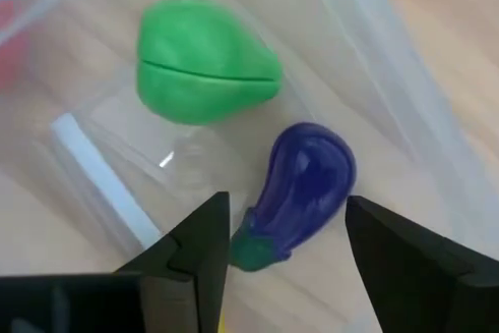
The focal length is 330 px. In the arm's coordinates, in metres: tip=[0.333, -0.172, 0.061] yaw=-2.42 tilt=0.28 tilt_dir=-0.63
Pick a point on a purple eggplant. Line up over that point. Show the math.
Purple eggplant: at (303, 196)
Going straight down, the gripper lands at: (286, 195)
Error right in the picture ≈ 0.007 m
Error up in the picture ≈ -0.001 m
Picture right, in the arm's axes = (cos(yaw), sin(yaw)) = (cos(-2.42), sin(-2.42)) = (-0.751, -0.661)
Picture up, in the arm's axes = (-sin(yaw), cos(yaw)) = (0.661, -0.751)
Move = error right × picture right + error up × picture up = 0.007 × (-0.751, -0.661) + (-0.001) × (0.661, -0.751) = (-0.006, -0.004) m
New position = tip + move = (0.333, -0.172) + (-0.006, -0.004) = (0.327, -0.176) m
Length of the move = √((-0.006)² + (-0.004)²) = 0.007 m
Lined up already (within 0.02 m)? 0.007 < 0.02, so yes
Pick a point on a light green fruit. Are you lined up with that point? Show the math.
Light green fruit: at (206, 58)
Going straight down, the gripper lands at: (286, 195)
Error right in the picture ≈ -0.030 m
Error up in the picture ≈ 0.053 m
Picture right, in the arm's axes = (cos(yaw), sin(yaw)) = (cos(-2.42), sin(-2.42)) = (-0.751, -0.661)
Picture up, in the arm's axes = (-sin(yaw), cos(yaw)) = (0.661, -0.751)
Move = error right × picture right + error up × picture up = -0.030 × (-0.751, -0.661) + 0.053 × (0.661, -0.751) = (0.058, -0.020) m
New position = tip + move = (0.333, -0.172) + (0.058, -0.020) = (0.391, -0.192) m
Length of the move = √(0.058² + (-0.020)²) = 0.061 m
Lined up (within 0.02 m)? 0.061 ≥ 0.02, so no
